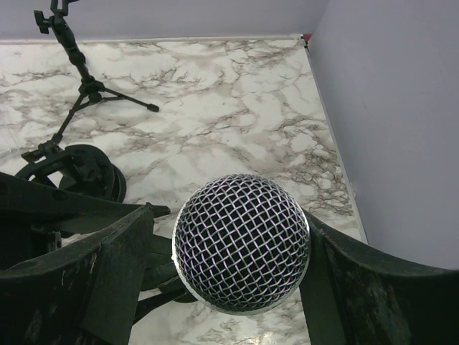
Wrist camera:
If someone accidentally deleted half the image and the part of the black stand at column 91, row 88 survived, which half went, left or right?
right
To move the black stand at column 91, row 88 farther from the frame's centre, would a left or right pan of the camera help?
right
